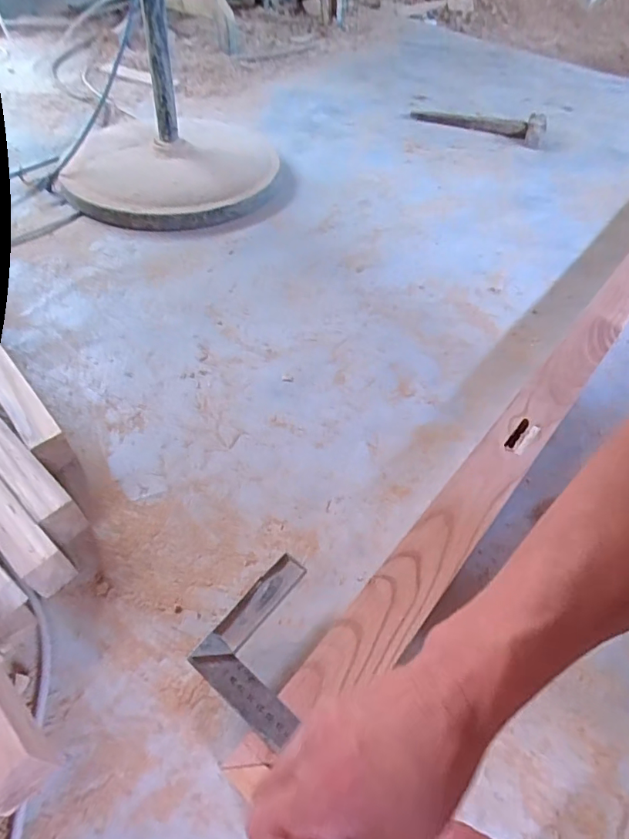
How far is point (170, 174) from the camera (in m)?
0.941
